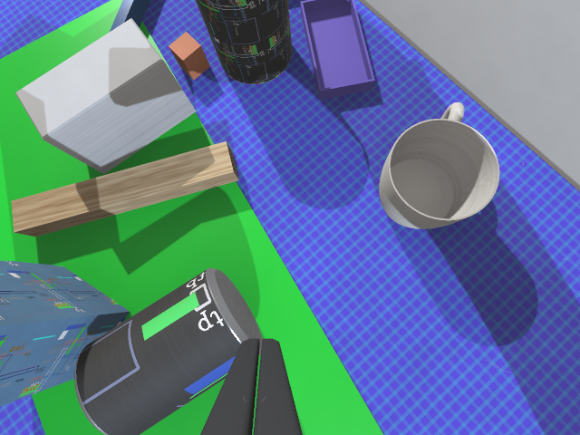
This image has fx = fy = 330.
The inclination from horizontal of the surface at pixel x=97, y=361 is 29 degrees.
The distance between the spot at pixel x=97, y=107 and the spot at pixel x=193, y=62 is 10.9 centimeters.
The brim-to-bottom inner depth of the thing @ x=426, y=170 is 6.1 centimeters.
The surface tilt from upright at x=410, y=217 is 2 degrees.
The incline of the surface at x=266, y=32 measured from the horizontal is 90 degrees.
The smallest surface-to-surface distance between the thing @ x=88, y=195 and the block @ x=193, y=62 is 8.9 centimeters.
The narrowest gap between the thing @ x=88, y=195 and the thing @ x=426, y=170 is 12.4 centimeters.
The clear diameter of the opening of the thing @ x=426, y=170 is 7.3 centimeters.
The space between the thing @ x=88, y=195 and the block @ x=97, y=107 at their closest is 1.3 centimeters.
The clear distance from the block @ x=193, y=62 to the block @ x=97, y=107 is 1.5 centimeters.
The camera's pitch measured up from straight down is 13 degrees.
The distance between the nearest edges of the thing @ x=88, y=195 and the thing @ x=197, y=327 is 7.8 centimeters.
